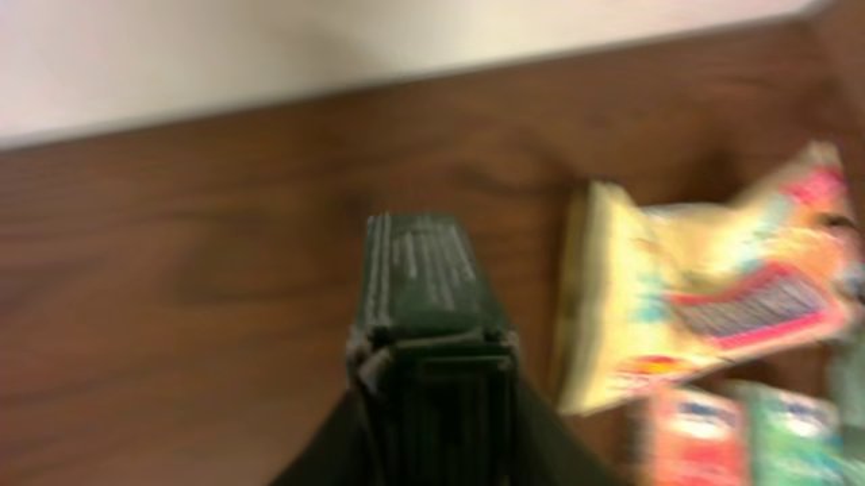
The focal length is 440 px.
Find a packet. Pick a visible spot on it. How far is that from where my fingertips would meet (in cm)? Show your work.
Where the fingertips would meet: at (427, 402), depth ≈ 9.5 cm
Packet: at (695, 450), depth ≈ 23.5 cm
Ahead = object depth − fingertip depth = 23.5 − 9.5 = 14.0 cm
Right of the fingertips ≈ 14.4 cm
Down from the fingertips ≈ 7.8 cm
Straight-line distance = √(ahead² + right² + down²) = √(14.0² + 14.4² + 7.8²) = 21.5 cm
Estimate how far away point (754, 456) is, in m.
0.25
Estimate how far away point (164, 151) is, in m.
0.24
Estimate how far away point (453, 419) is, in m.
0.07
